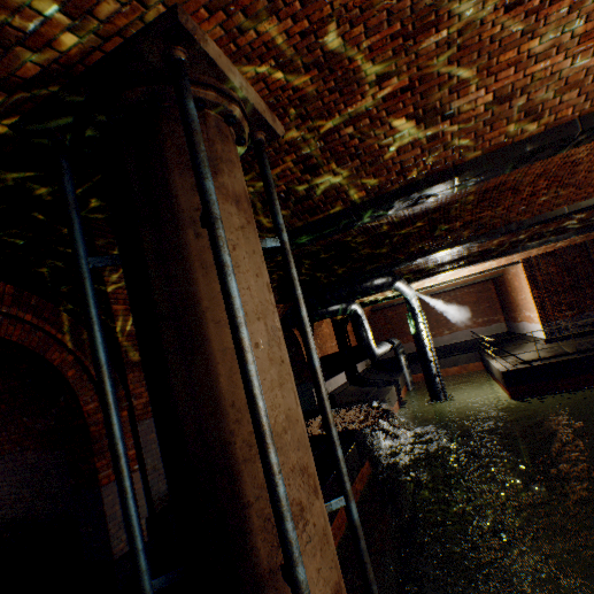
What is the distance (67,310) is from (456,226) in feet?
25.8

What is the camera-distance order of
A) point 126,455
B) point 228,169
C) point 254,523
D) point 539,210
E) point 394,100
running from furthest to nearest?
point 539,210 → point 394,100 → point 228,169 → point 126,455 → point 254,523

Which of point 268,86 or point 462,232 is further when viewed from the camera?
point 462,232

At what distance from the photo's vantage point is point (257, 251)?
8.76 ft

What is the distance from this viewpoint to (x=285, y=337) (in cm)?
1480

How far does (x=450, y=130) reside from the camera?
395 centimetres

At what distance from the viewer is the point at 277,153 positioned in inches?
149

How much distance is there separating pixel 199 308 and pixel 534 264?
18.7 m

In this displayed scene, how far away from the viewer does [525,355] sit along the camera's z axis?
55.1 ft

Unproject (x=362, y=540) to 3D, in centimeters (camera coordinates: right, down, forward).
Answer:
(50, 189, 275)

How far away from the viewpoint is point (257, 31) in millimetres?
2423

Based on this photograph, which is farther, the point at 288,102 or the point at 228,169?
the point at 288,102

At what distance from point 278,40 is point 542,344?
18.6 m

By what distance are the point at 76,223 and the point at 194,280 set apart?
0.99 meters

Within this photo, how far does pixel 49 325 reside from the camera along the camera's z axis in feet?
17.5

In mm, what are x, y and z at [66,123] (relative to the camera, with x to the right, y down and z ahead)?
(-1593, -1185, 2570)

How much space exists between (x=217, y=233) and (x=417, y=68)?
2.33 m

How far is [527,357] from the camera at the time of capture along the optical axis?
1607cm

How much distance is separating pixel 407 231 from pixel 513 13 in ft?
17.8

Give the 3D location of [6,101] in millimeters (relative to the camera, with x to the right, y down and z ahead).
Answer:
(-1805, -1203, 2313)

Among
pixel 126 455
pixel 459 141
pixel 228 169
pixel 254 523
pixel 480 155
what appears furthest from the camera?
pixel 480 155

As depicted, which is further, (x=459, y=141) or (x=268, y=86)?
(x=459, y=141)

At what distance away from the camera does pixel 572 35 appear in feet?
10.4
